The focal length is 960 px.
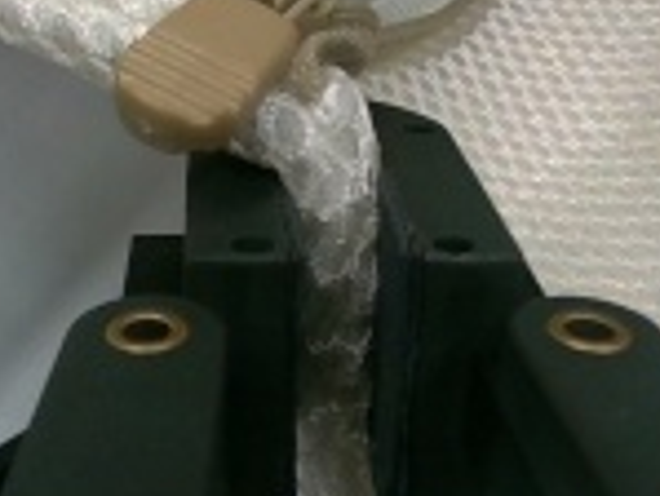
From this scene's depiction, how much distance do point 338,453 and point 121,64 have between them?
40 mm

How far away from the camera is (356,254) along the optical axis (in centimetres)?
8.3

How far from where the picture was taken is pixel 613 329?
68mm

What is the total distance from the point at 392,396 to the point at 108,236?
0.080 meters

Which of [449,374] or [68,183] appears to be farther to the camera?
[68,183]

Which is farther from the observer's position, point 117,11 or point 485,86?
point 485,86

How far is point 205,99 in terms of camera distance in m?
0.077

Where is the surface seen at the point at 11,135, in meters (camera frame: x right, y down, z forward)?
(-0.052, -0.018, 0.153)

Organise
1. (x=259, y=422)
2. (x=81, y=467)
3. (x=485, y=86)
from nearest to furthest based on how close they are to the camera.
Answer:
1. (x=81, y=467)
2. (x=259, y=422)
3. (x=485, y=86)

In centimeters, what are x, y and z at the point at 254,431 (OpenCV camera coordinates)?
(-0.6, 1.4, 7.3)

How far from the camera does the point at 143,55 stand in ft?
0.254

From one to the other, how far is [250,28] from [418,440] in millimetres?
36

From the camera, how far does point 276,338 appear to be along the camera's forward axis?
0.231ft

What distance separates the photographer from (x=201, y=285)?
0.225 feet

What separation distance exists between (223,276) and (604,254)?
77mm

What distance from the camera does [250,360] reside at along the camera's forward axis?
0.233ft

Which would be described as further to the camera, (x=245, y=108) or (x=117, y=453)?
(x=245, y=108)

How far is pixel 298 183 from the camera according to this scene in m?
0.080

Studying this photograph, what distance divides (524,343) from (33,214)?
0.327 feet

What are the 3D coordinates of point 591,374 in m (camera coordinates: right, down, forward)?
(0.017, 0.008, 0.063)

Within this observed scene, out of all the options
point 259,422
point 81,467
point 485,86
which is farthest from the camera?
point 485,86

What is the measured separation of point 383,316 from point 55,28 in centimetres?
3.7

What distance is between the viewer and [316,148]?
8.0cm
